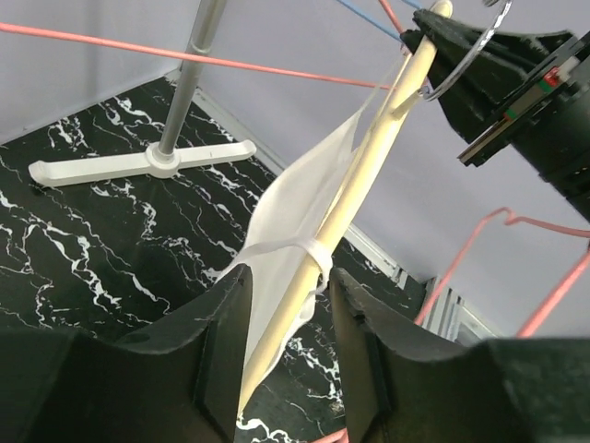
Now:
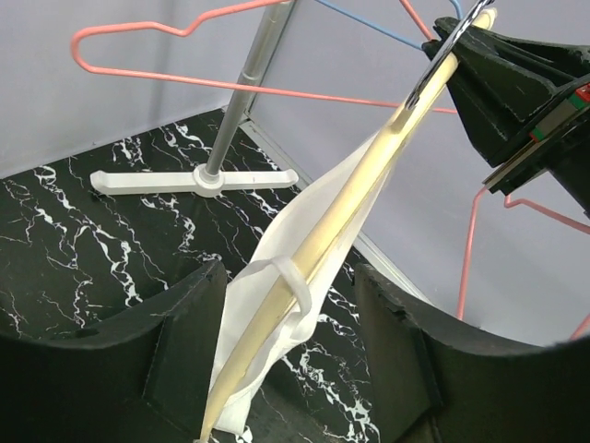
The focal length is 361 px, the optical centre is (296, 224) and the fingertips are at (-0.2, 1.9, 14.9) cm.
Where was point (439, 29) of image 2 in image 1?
[418, 20]
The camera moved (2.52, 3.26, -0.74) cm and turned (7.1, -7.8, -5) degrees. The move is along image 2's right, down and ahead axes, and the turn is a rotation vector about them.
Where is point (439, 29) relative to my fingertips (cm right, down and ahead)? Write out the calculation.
In image 1: (418, 20)
Lens distortion: small
With the camera's turn undone = (418, 20) rotated by (-7.1, 7.8, 5) degrees = (482, 79)
Disparity in y = 79 - 29 = 50 px
Pixels from centre = 79 - 224 = -145 px
Depth = (focal length * move down - pixels from centre * move ahead) / disparity = (361 * 3.26 - (-145) * (-0.74)) / 50 = (1176.86 - 107.3) / 50 = 1069.56 / 50 = 21.4 cm
Right of the camera: about 8.6 cm
Down from the camera: about -11.8 cm
Offset = (right, down, depth) - fingertips = (8.6, -11.8, 21.4) - (-0.2, 1.9, 14.9) = (8.8, -13.7, 6.5) cm
Between the fingers? no
